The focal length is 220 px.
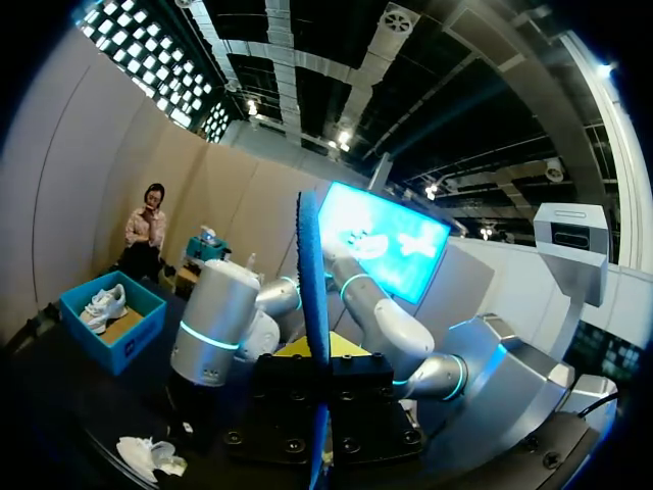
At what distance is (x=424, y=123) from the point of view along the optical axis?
4.072 m

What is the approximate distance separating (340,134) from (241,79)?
3788mm

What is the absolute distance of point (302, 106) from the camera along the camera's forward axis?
561.9cm

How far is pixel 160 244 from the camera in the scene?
1640 millimetres

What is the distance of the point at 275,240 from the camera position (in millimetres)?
2319

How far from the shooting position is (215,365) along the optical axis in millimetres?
246

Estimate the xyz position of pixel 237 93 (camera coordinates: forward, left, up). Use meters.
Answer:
(5.548, 3.021, 5.410)

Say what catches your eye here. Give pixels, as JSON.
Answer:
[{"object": "insole", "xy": [310, 276]}]

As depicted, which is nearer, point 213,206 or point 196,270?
point 196,270

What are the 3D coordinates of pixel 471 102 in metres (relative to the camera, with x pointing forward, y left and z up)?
(2.569, -2.716, 2.723)

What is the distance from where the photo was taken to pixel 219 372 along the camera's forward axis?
0.824 ft

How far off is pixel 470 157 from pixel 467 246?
3.282 meters

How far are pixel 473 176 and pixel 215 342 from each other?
22.735 ft

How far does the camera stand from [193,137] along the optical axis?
82.82 inches

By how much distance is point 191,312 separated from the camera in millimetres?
253

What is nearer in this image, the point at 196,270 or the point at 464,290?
the point at 196,270

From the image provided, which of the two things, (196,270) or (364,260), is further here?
(196,270)

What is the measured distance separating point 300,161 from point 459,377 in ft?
26.603
